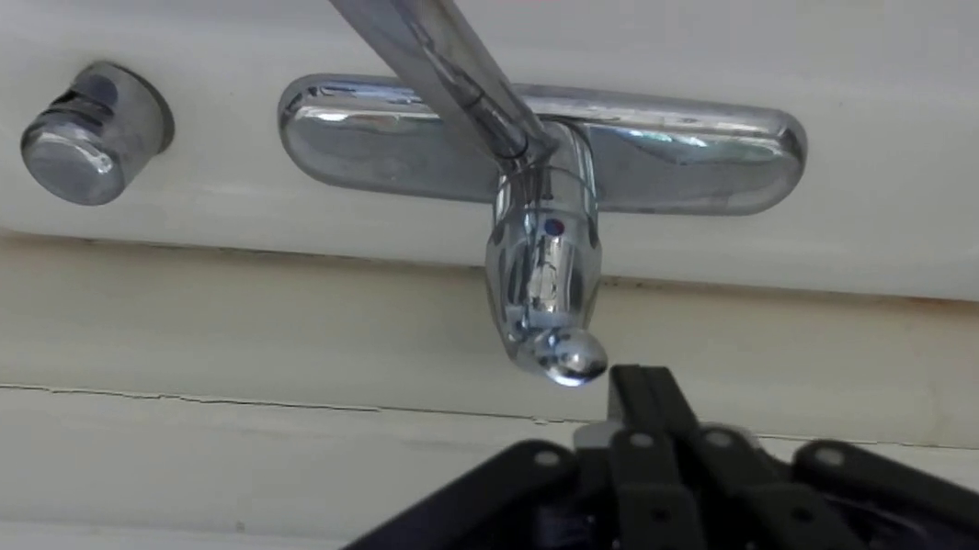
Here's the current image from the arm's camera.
The real-world length of the silver cap comes to approximately 3 inches.
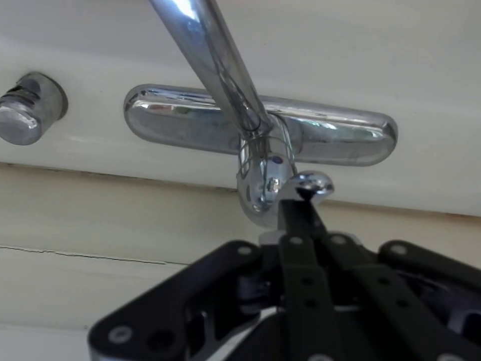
The real-world length of the chrome cap comes to approximately 3 inches.
